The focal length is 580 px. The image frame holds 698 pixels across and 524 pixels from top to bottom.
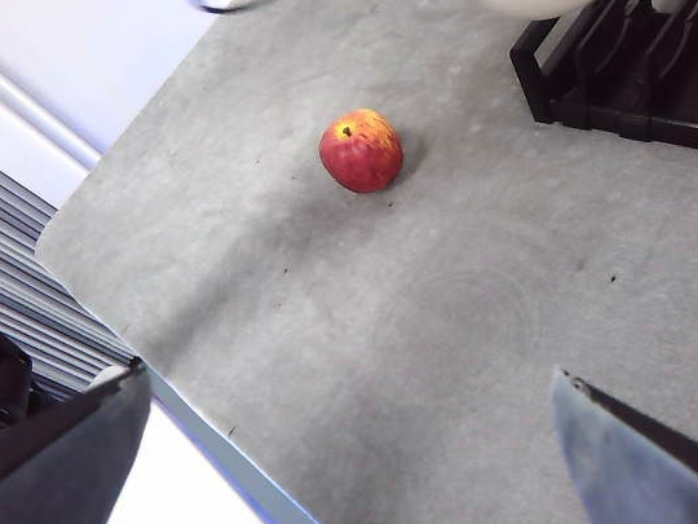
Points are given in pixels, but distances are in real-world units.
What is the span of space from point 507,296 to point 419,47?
1.112ft

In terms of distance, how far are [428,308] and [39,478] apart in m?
0.394

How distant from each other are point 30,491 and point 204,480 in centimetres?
44.7

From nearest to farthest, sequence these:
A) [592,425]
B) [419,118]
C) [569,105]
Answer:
[592,425] < [569,105] < [419,118]

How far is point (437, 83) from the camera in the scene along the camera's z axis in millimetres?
598

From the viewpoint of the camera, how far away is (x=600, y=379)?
1.218 ft

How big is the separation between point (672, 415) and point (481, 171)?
0.826 feet

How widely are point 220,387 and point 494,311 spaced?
260 millimetres

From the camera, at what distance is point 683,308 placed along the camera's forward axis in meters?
0.367

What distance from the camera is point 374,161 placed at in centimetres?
52.1

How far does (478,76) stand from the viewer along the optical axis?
0.573 metres

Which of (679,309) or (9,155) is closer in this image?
(679,309)

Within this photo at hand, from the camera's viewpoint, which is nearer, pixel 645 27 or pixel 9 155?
pixel 645 27

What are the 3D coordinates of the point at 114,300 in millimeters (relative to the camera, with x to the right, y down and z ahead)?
(-273, 45, 690)

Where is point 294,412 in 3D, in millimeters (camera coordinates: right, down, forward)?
(-45, 124, 480)

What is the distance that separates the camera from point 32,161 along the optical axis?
56.15 inches

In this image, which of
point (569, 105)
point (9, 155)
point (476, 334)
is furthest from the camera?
point (9, 155)

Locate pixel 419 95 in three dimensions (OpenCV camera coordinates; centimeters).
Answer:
(7.3, -17.2, 60.3)

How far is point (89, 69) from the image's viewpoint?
143.0 centimetres

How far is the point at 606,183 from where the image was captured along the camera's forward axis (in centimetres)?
44.0

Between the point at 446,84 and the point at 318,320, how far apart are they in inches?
10.75

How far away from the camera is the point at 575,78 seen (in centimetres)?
48.5

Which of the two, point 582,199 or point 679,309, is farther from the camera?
point 582,199
